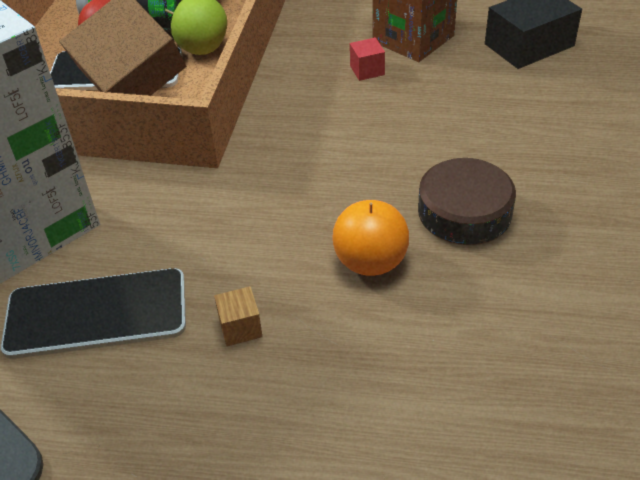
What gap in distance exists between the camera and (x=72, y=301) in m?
0.697

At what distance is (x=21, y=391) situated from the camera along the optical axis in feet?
2.123

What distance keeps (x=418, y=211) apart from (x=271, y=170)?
0.155m

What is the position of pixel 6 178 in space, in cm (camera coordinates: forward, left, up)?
(67.1, 25.3, 5.0)

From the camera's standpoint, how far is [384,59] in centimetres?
90.0

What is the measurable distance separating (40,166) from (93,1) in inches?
11.69

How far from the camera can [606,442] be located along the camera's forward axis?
59.6 cm

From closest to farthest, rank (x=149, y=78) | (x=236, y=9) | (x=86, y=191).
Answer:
(x=86, y=191) < (x=149, y=78) < (x=236, y=9)

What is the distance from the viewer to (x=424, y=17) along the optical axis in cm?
89.1

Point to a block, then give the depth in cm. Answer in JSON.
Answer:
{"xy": [531, 29], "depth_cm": 88.2}

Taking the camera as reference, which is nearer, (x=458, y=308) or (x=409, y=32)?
(x=458, y=308)

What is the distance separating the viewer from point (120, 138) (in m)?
0.813

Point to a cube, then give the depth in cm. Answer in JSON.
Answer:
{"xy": [367, 59], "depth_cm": 89.3}

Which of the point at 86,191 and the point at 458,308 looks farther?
the point at 86,191

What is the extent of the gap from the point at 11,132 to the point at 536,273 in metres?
0.445

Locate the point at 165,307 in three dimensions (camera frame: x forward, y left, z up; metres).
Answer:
(0.689, 0.128, -0.056)

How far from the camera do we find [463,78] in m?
0.905

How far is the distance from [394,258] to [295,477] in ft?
0.646

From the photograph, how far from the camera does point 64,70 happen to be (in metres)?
0.927
